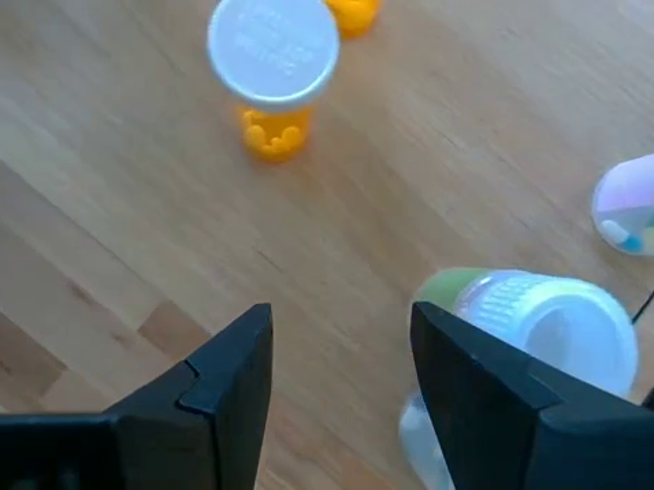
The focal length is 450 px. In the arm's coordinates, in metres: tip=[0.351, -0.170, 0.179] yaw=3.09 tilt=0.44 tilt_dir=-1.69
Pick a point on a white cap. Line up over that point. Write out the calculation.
White cap: pixel (272, 33)
Where the gripper would land: (335, 307)
Gap right in the picture ≈ -0.018 m
Gap up in the picture ≈ 0.058 m
Picture right, in the arm's axes = (cos(yaw), sin(yaw)) = (cos(3.09), sin(3.09)) = (-0.999, 0.052)
Picture up, in the arm's axes = (-sin(yaw), cos(yaw)) = (-0.052, -0.999)
Move = gap right · picture right + gap up · picture up = -0.018 · (-0.999, 0.052) + 0.058 · (-0.052, -0.999) = (0.015, -0.059) m
Target = tip + move = (0.351, -0.170) + (0.015, -0.059) = (0.366, -0.229) m
Distance to move = √(0.015² + (-0.059)²) = 0.061 m
Lined up to begin with (within 0.02 m)? 0.061 ≥ 0.02, so no
